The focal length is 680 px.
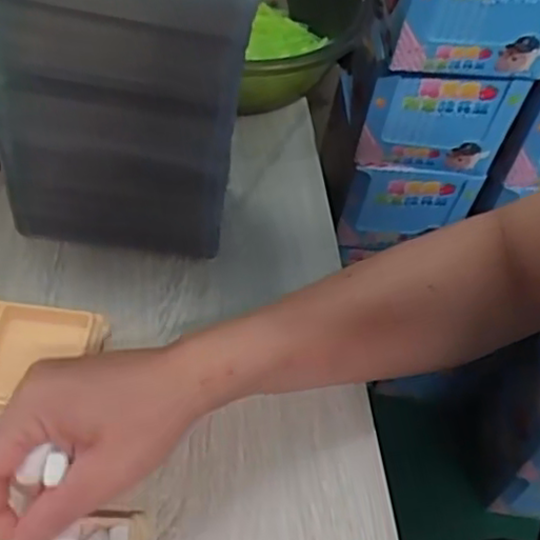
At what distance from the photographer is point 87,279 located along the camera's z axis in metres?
0.471

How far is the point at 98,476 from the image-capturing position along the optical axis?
0.313m

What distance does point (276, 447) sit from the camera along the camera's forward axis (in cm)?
40.1

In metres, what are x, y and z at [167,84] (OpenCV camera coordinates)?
(-0.055, -0.101, 0.362)

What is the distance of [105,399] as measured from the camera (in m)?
0.317

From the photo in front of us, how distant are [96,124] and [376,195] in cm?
44.1

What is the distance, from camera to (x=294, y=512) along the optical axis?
1.249 ft

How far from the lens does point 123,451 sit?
0.315 m

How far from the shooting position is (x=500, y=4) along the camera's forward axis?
590 mm

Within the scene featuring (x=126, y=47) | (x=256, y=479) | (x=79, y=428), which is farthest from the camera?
(x=256, y=479)

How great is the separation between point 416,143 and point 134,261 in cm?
37.1

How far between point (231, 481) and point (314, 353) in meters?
0.091

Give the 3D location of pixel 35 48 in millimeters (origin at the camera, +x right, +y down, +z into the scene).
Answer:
(-124, -117, 347)

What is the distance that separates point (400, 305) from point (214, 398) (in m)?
0.115

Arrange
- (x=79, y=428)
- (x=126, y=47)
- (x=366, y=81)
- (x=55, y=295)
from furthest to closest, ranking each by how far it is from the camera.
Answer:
(x=366, y=81)
(x=55, y=295)
(x=126, y=47)
(x=79, y=428)

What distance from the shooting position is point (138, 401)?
0.321m

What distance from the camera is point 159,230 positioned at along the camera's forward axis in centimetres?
45.6

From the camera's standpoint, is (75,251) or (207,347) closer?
(207,347)

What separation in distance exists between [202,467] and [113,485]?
0.084 m

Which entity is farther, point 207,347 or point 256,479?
point 256,479

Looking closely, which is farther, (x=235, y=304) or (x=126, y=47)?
(x=235, y=304)

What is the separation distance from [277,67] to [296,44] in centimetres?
12.9

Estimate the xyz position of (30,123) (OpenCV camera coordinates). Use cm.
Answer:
(-14.2, -8.7, 39.1)
